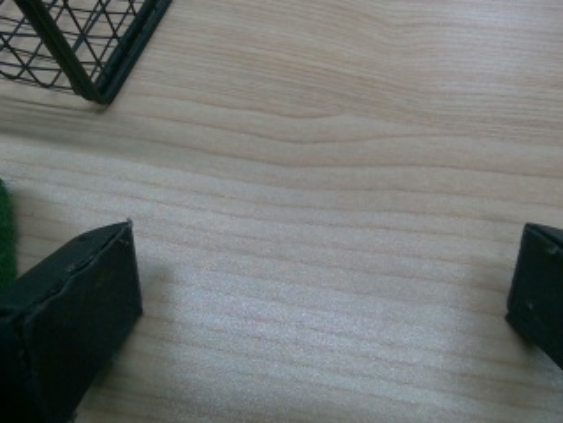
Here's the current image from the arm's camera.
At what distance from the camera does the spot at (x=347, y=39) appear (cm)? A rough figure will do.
14 cm.
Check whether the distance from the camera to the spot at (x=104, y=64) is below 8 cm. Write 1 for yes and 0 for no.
0
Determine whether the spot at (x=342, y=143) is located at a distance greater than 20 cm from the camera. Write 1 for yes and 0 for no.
0
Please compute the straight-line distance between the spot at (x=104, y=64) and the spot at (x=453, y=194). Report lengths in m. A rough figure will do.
0.12 m.
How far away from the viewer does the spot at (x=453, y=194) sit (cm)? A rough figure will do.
11 cm.
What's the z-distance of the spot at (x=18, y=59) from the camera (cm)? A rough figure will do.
13 cm.
